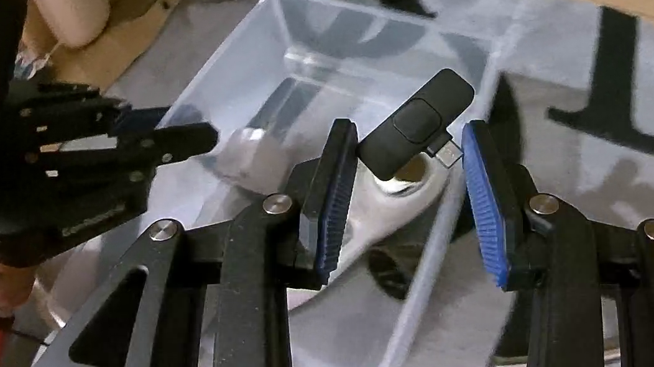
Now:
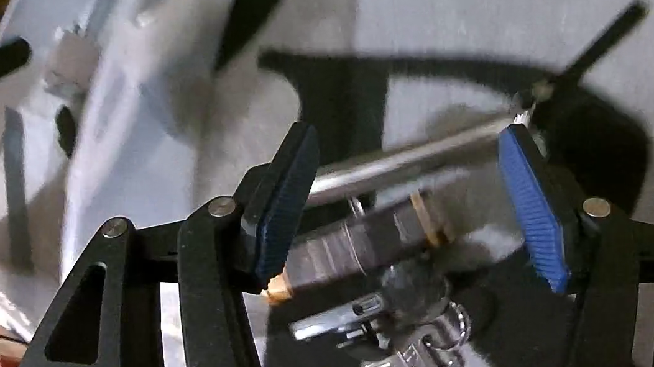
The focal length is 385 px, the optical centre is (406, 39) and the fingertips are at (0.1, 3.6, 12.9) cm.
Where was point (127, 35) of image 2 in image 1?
[369, 194]
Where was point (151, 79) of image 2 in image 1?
[379, 240]
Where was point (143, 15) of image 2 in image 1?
[391, 180]
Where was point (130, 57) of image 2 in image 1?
[368, 216]
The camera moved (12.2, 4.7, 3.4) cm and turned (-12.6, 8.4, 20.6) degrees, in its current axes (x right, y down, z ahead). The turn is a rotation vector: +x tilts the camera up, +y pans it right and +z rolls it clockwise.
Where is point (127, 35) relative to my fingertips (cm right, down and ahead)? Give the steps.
Match in image 1: (369, 194)
Lens distortion: too large to triangulate
Depth ~ 16.7 cm
Right of the camera ~ -15.0 cm
Down from the camera ~ -0.2 cm
Offset = (right, down, depth) - fingertips = (-15.0, -0.2, 16.7) - (0.1, 3.6, 12.9) = (-15.1, -3.8, 3.8) cm
Between the fingers? no
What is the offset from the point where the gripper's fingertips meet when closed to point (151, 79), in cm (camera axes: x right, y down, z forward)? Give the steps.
Match in image 1: (379, 240)
Lens distortion: too large to triangulate
Depth ~ 17.0 cm
Right of the camera ~ -13.5 cm
Down from the camera ~ 2.1 cm
Offset = (right, down, depth) - fingertips = (-13.5, 2.1, 17.0) - (0.1, 3.6, 12.9) = (-13.6, -1.5, 4.1) cm
Between the fingers? no
